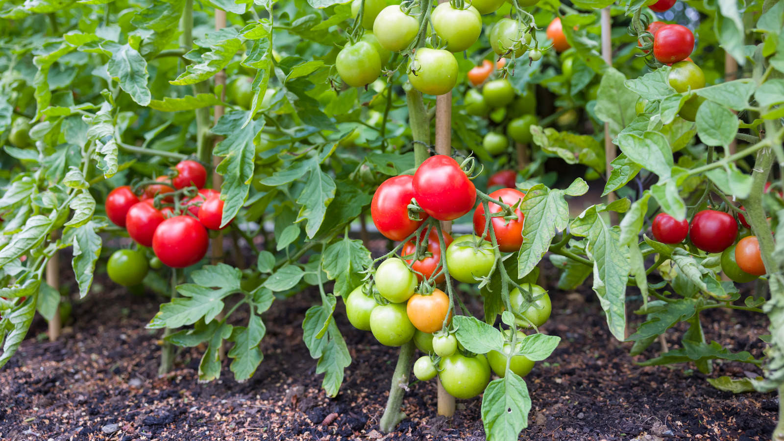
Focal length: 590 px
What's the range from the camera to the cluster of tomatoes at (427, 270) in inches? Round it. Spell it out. twenty-five inches
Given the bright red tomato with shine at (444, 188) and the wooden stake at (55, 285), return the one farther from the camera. the wooden stake
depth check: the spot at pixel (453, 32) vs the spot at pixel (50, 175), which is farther the spot at pixel (50, 175)
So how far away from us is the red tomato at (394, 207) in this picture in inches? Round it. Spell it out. twenty-five inches
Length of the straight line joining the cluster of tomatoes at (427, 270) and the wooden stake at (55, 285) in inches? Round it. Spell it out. thirty inches
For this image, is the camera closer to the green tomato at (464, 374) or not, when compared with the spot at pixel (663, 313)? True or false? true
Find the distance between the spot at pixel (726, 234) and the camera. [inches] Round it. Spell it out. twenty-six inches
